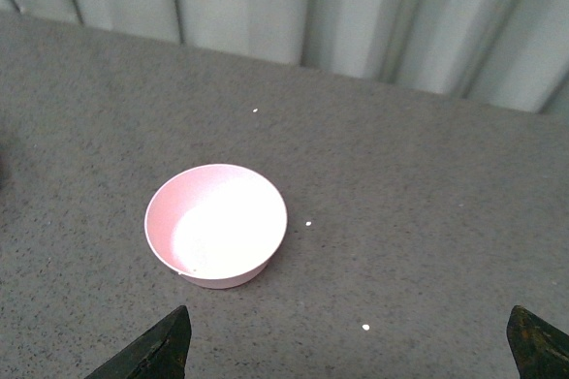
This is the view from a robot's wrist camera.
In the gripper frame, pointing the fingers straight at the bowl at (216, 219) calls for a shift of 10cm left and 11cm down.
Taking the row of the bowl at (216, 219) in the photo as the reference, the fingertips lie below it.
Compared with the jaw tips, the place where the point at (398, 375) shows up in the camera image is lower.
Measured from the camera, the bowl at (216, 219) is 38cm away.
